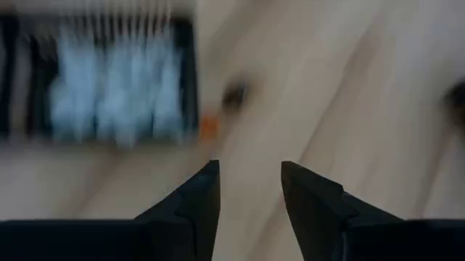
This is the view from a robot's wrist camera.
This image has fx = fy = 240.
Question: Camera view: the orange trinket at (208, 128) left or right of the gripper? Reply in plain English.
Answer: For the orange trinket at (208, 128), it's left.

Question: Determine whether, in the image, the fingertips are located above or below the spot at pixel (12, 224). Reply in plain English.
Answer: In the image, the fingertips are above the spot at pixel (12, 224).

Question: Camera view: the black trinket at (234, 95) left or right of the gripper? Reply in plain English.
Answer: For the black trinket at (234, 95), it's left.

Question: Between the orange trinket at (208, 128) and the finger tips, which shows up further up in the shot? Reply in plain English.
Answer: In the shot, the orange trinket at (208, 128) appears further up.

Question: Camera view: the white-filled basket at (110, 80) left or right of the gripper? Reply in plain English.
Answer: For the white-filled basket at (110, 80), it's left.

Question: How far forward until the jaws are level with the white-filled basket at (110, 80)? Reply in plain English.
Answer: 4.7 inches or so.

